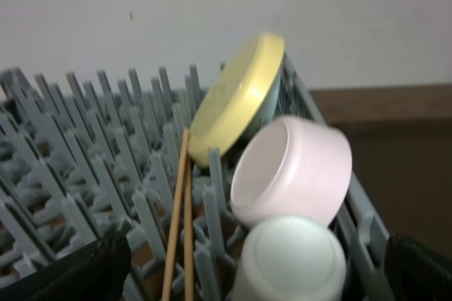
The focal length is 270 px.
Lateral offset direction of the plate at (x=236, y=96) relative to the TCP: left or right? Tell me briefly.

Left.

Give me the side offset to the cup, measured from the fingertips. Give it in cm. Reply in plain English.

2.0 centimeters to the right to line up with the cup.

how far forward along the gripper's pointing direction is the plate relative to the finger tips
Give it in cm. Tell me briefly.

Around 18.5 centimeters to go.

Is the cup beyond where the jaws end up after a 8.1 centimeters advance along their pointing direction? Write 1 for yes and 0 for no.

0

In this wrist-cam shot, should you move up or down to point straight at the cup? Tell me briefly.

Needs to go down.

